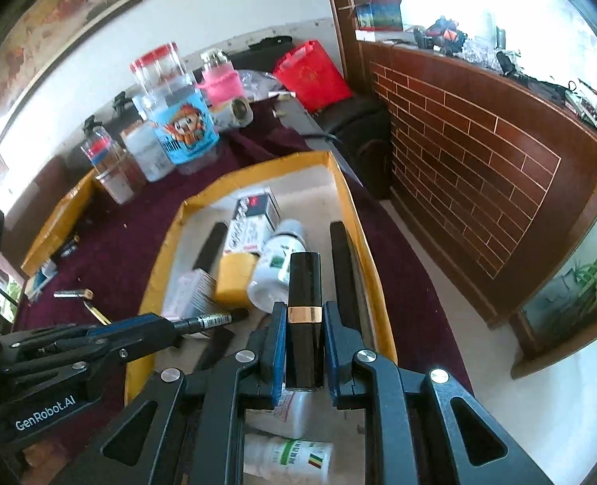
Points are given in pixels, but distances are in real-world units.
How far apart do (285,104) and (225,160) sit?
0.782 ft

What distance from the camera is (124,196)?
37.7 cm

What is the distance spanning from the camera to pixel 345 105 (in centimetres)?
91.9

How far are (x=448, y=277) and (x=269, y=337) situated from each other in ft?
3.477

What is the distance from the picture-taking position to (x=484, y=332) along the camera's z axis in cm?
72.3

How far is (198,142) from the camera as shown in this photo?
34.8cm

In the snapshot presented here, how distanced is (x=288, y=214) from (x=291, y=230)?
0.059 meters

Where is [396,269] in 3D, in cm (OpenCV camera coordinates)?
(8.0, 2.2, 18.7)

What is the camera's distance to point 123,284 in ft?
0.834

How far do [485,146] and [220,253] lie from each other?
2.338 ft

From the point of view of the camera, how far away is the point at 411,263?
0.189 m

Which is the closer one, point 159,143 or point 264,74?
point 159,143

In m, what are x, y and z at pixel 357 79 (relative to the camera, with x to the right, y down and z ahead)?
(0.333, -0.943, 1.145)

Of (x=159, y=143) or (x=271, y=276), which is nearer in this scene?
(x=271, y=276)

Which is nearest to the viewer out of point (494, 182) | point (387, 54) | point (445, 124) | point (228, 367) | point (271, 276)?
point (228, 367)

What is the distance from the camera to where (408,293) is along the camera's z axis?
0.568 ft

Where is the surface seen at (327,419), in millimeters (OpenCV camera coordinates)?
(18, 115, 127)

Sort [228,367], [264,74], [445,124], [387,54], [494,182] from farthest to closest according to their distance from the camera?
[264,74] → [387,54] → [445,124] → [494,182] → [228,367]

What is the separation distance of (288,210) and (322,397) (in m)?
0.180

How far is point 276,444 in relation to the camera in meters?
0.104

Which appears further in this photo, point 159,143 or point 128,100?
point 128,100

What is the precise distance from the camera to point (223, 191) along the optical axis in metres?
0.259

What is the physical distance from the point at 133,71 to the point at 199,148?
0.625ft
